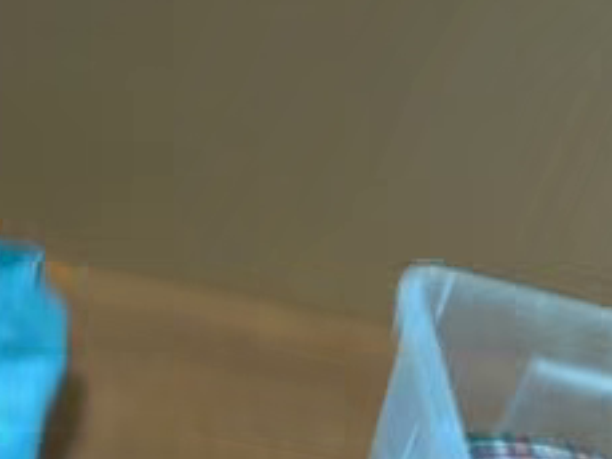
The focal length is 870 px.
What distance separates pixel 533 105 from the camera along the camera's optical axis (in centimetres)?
61.6

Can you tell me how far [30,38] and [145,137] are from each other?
0.098m

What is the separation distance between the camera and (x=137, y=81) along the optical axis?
0.592 metres

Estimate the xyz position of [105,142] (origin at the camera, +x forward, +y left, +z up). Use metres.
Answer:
(0.611, 0.138, 0.060)

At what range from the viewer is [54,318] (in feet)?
1.649

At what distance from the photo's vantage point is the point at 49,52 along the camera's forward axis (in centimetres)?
57.9

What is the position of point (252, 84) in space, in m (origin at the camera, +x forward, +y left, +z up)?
(0.597, 0.036, 0.100)

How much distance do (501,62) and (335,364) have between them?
0.245 m

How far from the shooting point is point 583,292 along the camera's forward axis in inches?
27.38

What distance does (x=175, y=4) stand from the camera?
0.569 meters

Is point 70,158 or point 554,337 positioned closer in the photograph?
point 554,337

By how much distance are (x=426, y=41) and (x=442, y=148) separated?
8.1 cm

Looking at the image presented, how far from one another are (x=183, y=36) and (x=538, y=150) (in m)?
0.267

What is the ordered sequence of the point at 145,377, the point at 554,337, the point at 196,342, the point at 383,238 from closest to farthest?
the point at 554,337 < the point at 145,377 < the point at 196,342 < the point at 383,238

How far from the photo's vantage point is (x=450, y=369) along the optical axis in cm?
50.3

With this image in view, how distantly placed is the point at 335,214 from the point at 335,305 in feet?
0.261

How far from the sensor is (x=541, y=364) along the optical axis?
19.78 inches

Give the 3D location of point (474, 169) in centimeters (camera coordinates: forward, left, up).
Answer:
(63.8, -12.5, 4.4)

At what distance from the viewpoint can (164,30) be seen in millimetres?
577

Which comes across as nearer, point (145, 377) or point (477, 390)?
point (477, 390)

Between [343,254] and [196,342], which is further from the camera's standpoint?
[343,254]

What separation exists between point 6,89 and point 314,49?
20.7cm

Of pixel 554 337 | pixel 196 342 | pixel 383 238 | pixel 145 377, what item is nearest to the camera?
pixel 554 337
